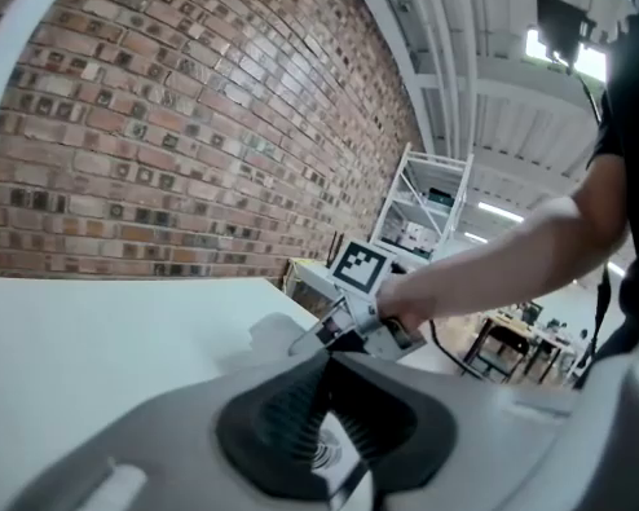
Of point (272, 84) and point (227, 343), the one with the larger depth is point (272, 84).
The photo places point (186, 205) at a depth of 23.5 inches.
From the lens, point (171, 184) is about 20.9 inches away.
The camera sees point (400, 211) at a depth of 80.8 inches.
Relative to the camera, point (313, 263) sits at a depth of 46.7 inches.
From the viewpoint of this photo, point (287, 261) is 43.1 inches away.
